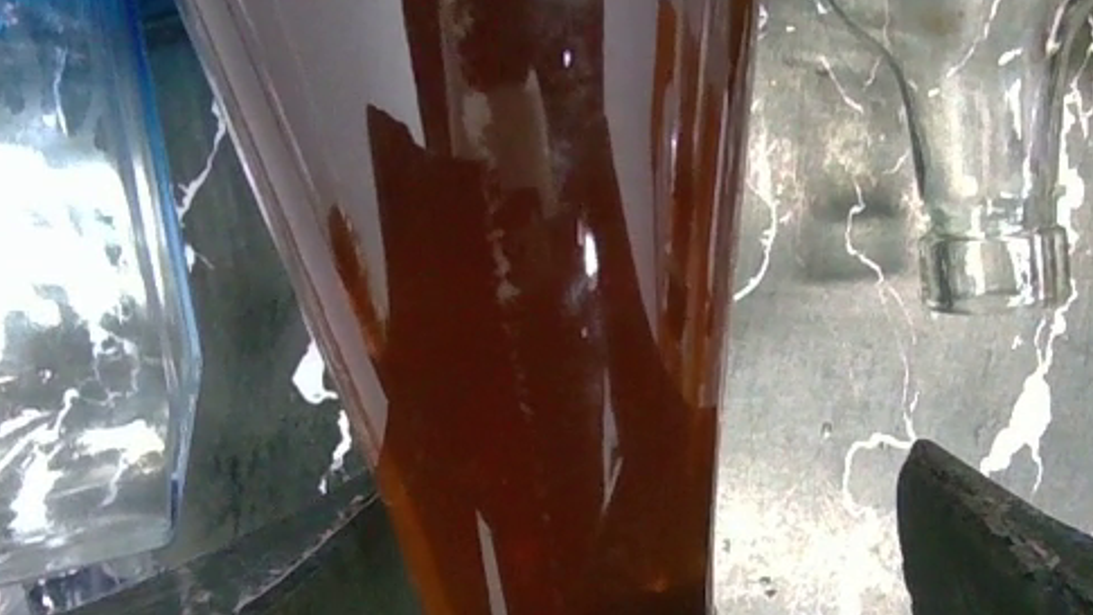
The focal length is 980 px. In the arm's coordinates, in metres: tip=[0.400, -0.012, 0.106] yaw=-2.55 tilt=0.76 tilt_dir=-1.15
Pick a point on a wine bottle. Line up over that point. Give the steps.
Wine bottle: pixel (544, 242)
Going straight down, the gripper lands at: (623, 365)
Gap right in the image: about -0.020 m
Gap up in the image: about 0.034 m
Image right, in the arm's axes = (cos(yaw), sin(yaw)) = (cos(-2.55), sin(-2.55)) = (-0.830, -0.558)
Image up, in the arm's axes = (-sin(yaw), cos(yaw)) = (0.558, -0.830)
Move = gap right * image right + gap up * image up = -0.020 * (-0.830, -0.558) + 0.034 * (0.558, -0.830) = (0.036, -0.017) m
New position = tip + move = (0.400, -0.012) + (0.036, -0.017) = (0.436, -0.029) m
Distance to move = sqrt(0.036^2 + (-0.017)^2) = 0.040 m
Lined up before moving (within 0.02 m)? 0.040 >= 0.02, so no
